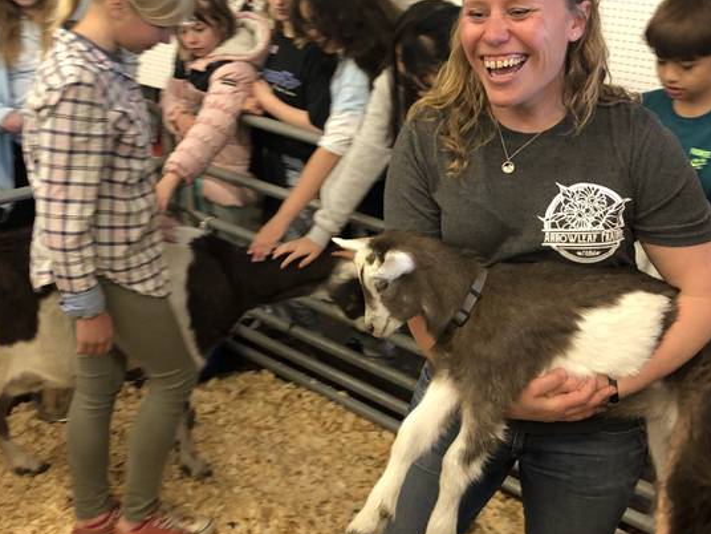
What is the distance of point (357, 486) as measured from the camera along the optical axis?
305 cm

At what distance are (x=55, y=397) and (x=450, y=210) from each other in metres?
2.40

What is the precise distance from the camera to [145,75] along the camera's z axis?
537cm

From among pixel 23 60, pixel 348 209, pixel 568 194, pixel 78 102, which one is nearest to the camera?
pixel 568 194

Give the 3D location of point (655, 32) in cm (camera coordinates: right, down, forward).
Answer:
(91, -71, 237)

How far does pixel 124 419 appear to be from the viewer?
336cm

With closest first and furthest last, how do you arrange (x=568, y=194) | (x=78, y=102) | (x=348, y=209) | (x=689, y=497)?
(x=689, y=497)
(x=568, y=194)
(x=78, y=102)
(x=348, y=209)

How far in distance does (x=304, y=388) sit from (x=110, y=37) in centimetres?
208

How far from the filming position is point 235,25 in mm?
3267

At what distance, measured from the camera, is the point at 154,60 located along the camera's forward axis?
524cm

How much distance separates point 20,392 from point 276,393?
3.94 feet

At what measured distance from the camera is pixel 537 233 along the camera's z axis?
4.96 feet

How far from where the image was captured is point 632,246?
160cm

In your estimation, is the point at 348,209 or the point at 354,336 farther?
the point at 354,336

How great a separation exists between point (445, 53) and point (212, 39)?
1.34m

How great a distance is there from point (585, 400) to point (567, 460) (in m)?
0.16

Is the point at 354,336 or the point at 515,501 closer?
the point at 515,501

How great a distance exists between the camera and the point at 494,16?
1.39m

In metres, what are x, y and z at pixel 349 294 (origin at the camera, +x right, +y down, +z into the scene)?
(-0.02, 0.08, 2.38)

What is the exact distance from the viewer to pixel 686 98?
8.06 feet

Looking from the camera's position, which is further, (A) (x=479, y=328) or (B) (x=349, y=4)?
(B) (x=349, y=4)

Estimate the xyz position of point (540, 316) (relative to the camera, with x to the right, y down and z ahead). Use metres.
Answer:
(0.36, 0.10, 1.54)

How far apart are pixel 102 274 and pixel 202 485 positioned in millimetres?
1201
